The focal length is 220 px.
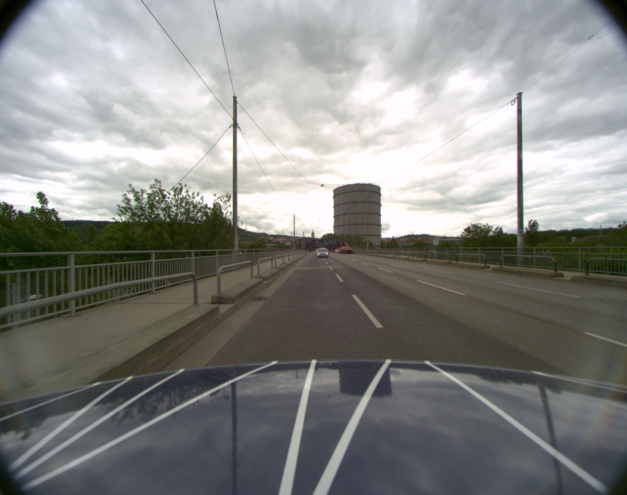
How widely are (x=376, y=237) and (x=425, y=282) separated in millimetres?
51163

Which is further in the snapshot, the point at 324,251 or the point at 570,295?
the point at 324,251

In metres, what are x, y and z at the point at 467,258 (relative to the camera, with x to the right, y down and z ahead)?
(13.78, 0.74, 19.90)

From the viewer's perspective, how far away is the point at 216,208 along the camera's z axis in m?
16.3

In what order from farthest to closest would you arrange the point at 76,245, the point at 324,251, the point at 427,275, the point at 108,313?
the point at 324,251, the point at 76,245, the point at 427,275, the point at 108,313

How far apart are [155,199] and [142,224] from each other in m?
1.80

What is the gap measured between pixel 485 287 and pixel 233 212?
47.4ft

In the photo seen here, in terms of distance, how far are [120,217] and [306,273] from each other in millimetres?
12514

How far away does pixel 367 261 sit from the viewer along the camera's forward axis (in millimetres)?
23023

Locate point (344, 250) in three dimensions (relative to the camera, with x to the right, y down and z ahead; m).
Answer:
(8.25, 0.06, 61.49)

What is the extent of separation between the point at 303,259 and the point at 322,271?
57.5ft

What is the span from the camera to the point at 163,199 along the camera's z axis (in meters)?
13.1

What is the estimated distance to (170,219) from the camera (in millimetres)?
13854

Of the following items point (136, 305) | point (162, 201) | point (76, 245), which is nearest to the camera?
point (136, 305)

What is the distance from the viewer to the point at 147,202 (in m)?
14.6

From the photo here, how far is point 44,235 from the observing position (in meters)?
15.7

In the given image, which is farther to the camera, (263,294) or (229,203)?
(229,203)

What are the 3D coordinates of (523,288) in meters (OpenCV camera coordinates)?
(7.83, 1.45, 8.25)

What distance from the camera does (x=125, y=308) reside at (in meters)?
5.69

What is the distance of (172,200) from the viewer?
14492 mm

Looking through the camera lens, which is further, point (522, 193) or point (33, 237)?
point (522, 193)

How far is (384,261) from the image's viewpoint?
22.5m

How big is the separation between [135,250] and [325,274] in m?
10.7
